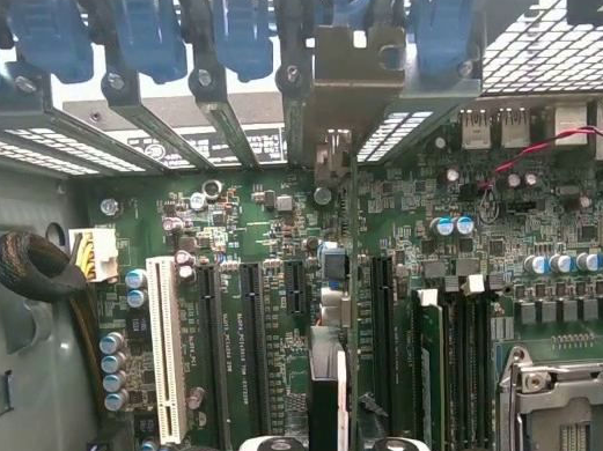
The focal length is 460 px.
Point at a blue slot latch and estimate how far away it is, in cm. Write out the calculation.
Location: (148, 32)
Edges: (121, 43), (178, 29)
Apparent size = sqrt((178 - 121)^2 + (43 - 29)^2) = 59 px
Physical size: about 1.2 cm
Depth = focal length * physical size / apparent size = 460 * 1.2 / 59 = 9.4 cm
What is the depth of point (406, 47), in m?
0.10
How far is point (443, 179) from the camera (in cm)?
21.6
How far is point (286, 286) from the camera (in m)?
0.22
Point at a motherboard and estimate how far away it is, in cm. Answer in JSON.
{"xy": [265, 216], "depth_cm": 21.6}
